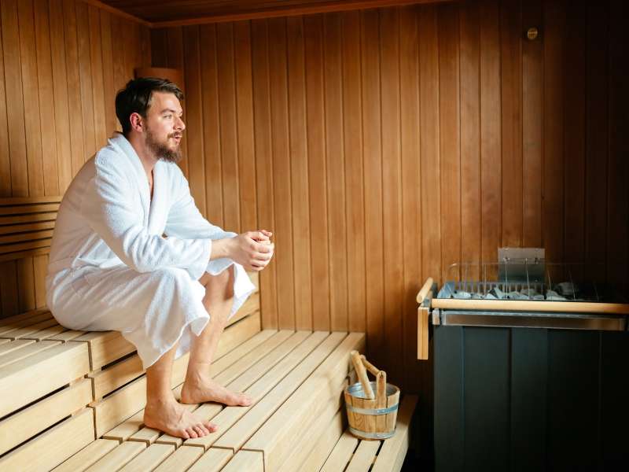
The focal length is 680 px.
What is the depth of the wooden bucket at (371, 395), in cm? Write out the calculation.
Endpoints: (365, 356), (352, 435)
Physical size ≈ 34.2 cm
Size in the image = √((365 − 352)² + (435 − 356)²) = 80 px
Depth = focal length × physical size ÷ size in the image = 680 × 34.2 ÷ 80 = 290.7 cm
